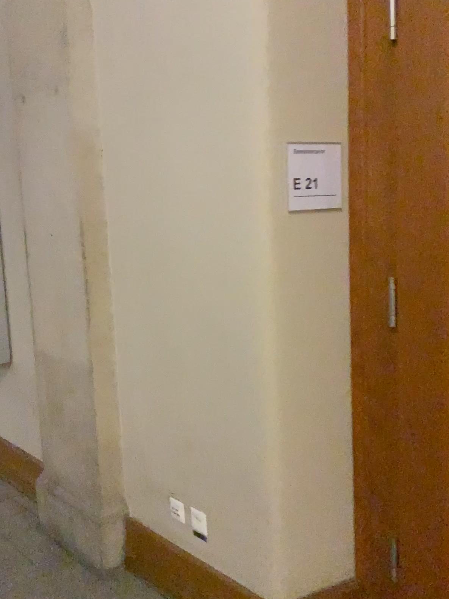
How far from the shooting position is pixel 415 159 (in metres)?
1.79

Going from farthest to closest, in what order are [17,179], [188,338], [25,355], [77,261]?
[25,355]
[17,179]
[77,261]
[188,338]

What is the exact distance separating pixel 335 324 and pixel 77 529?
1590mm

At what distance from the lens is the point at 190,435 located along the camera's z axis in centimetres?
229

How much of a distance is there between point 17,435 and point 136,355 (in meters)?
1.41

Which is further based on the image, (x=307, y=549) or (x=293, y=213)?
(x=307, y=549)

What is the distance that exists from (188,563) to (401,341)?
1224mm

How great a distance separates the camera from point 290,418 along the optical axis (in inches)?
77.2

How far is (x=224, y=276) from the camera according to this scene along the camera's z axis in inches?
79.7

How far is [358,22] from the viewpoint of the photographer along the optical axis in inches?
73.1

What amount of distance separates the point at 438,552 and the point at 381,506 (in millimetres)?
230

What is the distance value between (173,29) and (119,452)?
1.72 meters

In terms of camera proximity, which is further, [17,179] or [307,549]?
[17,179]

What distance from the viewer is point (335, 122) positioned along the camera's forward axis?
1.91 metres

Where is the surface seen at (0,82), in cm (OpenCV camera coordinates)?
(-108, -104, 287)

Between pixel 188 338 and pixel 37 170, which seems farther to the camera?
pixel 37 170

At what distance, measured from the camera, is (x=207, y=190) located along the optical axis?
203 centimetres

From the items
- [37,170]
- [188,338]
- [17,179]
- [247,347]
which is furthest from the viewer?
[17,179]

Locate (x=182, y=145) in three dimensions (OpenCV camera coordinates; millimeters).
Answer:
(-147, -538, 2092)

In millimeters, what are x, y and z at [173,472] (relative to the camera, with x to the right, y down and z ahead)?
(-200, 680, 2401)

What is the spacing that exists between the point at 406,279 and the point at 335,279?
240 mm

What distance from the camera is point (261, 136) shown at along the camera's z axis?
72.5 inches

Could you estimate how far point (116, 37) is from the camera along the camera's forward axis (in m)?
2.29
